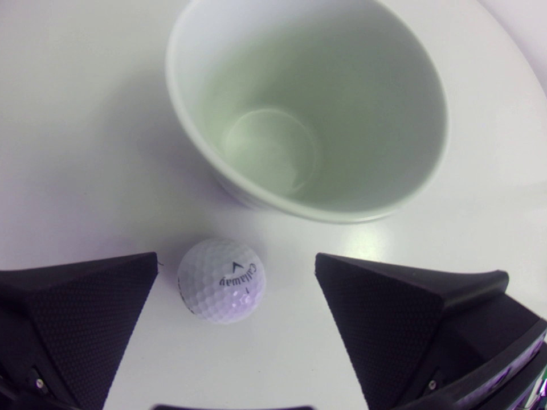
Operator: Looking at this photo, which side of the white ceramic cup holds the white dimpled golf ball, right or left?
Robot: left
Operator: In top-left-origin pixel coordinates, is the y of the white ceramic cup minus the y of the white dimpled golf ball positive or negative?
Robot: negative
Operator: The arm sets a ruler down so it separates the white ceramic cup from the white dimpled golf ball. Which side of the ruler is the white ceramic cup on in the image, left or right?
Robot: right
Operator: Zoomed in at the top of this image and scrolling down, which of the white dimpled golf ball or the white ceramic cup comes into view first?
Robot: the white ceramic cup
